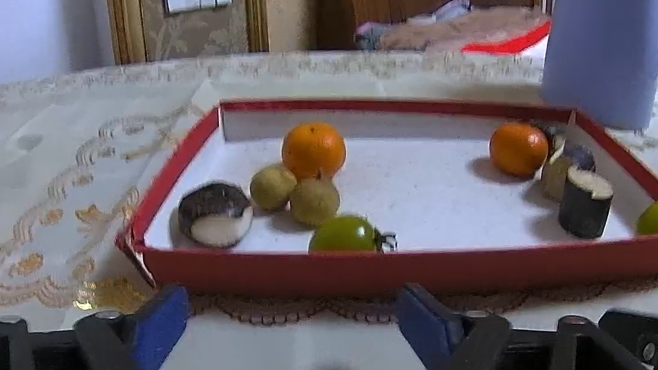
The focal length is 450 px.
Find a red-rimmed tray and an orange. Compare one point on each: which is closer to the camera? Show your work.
Red-rimmed tray: at (472, 229), depth ≈ 24.9 cm
Orange: at (312, 150), depth ≈ 29.1 cm
Compare the depths: 24.9 < 29.1
Answer: red-rimmed tray
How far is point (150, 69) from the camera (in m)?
0.62
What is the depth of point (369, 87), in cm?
49.7
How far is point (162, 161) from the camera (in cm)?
33.7
